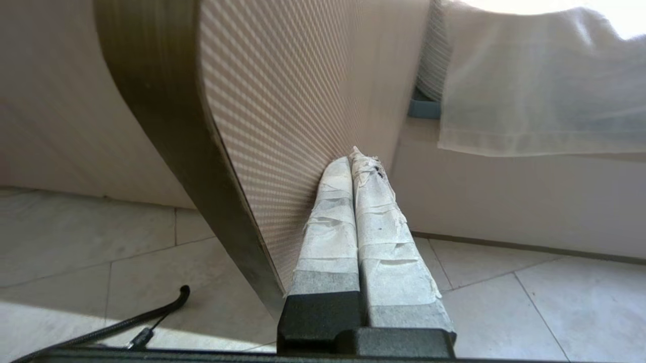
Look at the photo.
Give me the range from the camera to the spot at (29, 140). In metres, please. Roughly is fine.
0.79 m
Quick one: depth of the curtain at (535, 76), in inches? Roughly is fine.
21 in
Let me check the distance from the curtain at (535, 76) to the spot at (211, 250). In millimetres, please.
889 mm
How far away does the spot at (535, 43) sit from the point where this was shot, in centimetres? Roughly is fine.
50 cm
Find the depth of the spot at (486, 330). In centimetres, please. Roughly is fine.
81 cm
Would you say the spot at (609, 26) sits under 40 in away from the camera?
Yes
